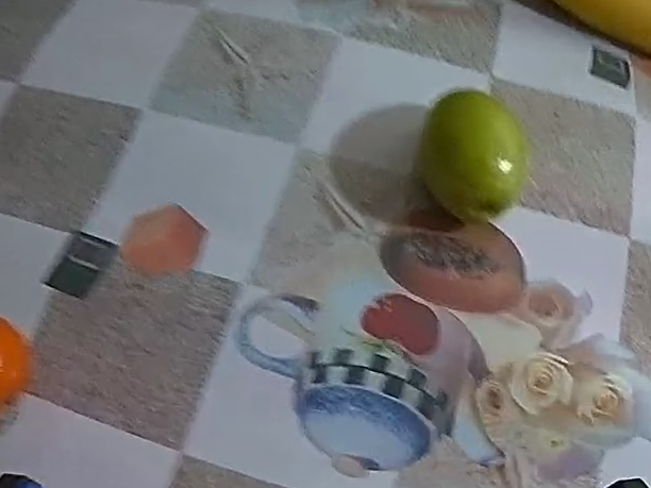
Considering only horizontal position, should the green apple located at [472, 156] be moved right or left to be centred in the frame?
Left
Does the green apple have a width smaller than 10cm? (yes/no)
Yes
